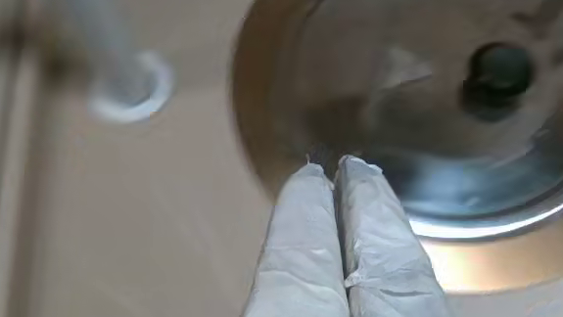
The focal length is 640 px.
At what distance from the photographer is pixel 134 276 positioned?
1.317ft

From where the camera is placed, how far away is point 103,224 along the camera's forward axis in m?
0.420

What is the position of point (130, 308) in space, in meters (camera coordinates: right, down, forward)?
(-0.095, 0.095, 0.392)

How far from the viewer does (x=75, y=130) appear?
0.456 m

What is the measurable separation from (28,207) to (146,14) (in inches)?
6.88

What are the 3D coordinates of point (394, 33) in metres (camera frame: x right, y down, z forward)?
(0.082, -0.091, 0.478)

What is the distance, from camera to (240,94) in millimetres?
461

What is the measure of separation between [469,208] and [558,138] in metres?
0.082

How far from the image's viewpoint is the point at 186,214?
1.370 ft

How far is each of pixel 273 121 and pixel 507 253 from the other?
179 millimetres

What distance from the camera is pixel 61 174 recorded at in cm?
44.0

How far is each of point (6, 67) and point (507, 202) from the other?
14.94 inches

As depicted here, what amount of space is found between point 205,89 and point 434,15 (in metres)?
0.178

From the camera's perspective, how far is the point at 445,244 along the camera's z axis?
1.324 ft

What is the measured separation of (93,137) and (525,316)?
0.312m

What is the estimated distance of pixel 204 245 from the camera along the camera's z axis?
407 millimetres

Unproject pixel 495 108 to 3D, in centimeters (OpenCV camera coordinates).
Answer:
(14.6, -3.4, 43.9)

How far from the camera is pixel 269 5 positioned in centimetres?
49.3
